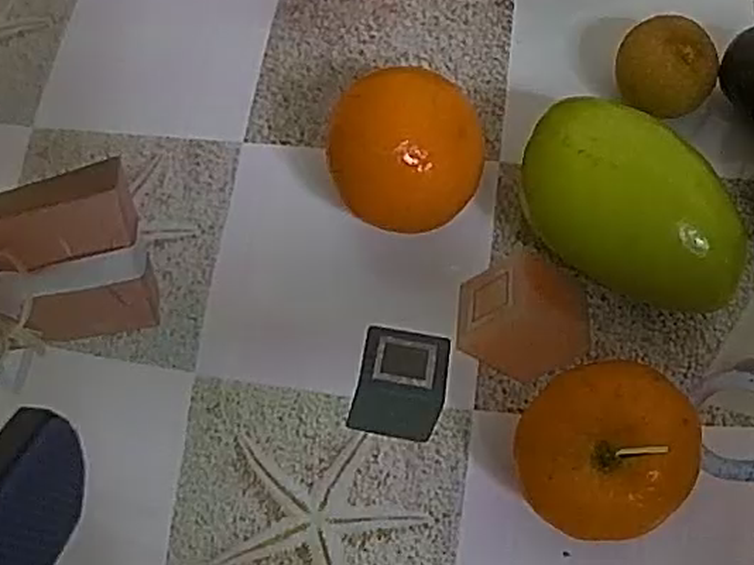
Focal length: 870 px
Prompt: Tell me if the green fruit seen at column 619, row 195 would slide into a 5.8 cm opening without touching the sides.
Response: yep

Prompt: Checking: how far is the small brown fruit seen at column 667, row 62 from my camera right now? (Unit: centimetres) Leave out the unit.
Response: 19.8

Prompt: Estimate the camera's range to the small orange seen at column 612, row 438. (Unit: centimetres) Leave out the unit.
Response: 15.6

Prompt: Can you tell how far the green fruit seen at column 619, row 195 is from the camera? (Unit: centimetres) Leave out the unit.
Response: 17.5

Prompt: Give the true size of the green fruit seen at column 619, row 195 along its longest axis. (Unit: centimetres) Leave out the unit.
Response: 5.3

